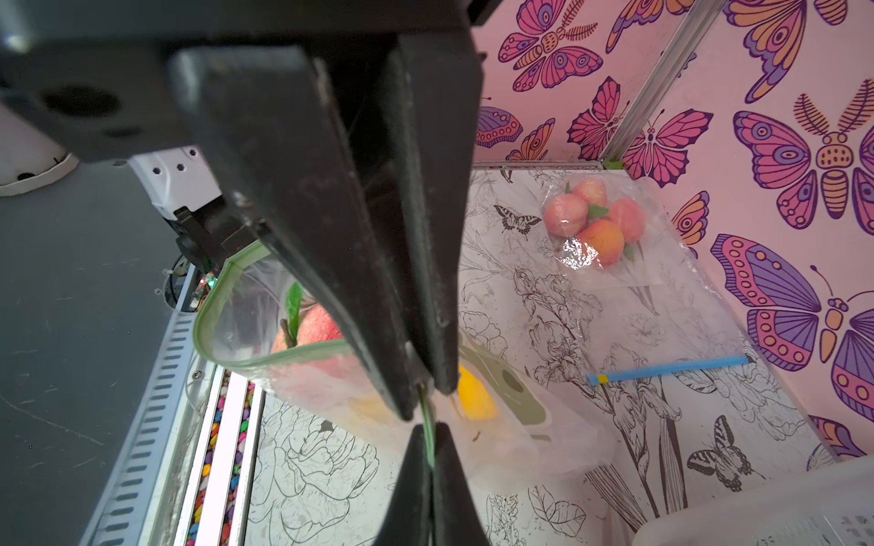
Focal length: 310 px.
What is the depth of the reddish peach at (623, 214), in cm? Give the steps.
Physical size ≈ 6.8 cm
Edge pixels: (613, 203), (641, 234)
Size in pixels = √((641 − 613)² + (234 − 203)²) = 42 px
Depth = focal length × physical size ÷ size in pixels = 310 × 6.8 ÷ 42 = 50.2 cm
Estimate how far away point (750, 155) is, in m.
0.50
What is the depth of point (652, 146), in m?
0.67
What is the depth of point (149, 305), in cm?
41.0
